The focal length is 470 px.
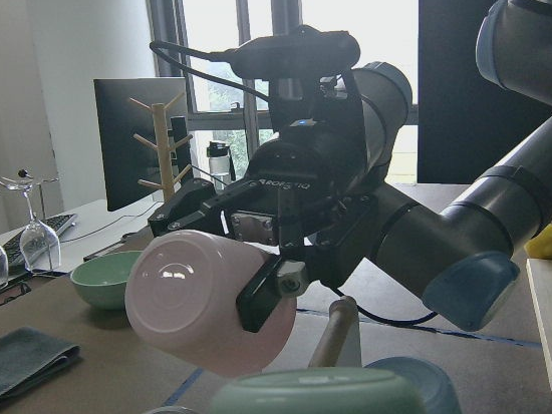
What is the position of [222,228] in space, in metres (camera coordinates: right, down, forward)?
(-0.034, 0.013, 0.297)

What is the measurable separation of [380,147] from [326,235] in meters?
0.17

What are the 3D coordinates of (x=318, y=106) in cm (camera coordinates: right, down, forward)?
(3.0, -7.0, 32.5)

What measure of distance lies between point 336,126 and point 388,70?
12.6 cm

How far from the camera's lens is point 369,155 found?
0.36 metres

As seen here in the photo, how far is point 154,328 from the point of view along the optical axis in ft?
0.70

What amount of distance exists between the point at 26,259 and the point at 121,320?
0.49m

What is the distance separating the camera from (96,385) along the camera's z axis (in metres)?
0.54

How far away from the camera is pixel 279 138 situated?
1.050ft

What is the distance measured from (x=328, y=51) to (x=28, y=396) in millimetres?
494

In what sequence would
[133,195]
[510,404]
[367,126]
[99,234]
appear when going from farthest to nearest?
[99,234], [133,195], [510,404], [367,126]

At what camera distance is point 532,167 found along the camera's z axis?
41.2cm

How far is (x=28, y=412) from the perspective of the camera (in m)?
0.50

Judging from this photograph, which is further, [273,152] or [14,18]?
[14,18]

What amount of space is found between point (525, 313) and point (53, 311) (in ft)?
2.25

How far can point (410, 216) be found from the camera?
1.313 feet

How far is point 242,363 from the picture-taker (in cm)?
23.9

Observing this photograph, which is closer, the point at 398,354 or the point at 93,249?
the point at 398,354

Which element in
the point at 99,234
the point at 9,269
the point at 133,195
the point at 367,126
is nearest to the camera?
the point at 367,126

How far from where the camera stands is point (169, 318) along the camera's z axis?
214 millimetres

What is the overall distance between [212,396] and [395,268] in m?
0.25

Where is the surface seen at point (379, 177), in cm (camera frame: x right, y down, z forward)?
(9.6, -2.7, 42.9)

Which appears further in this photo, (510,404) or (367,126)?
(510,404)
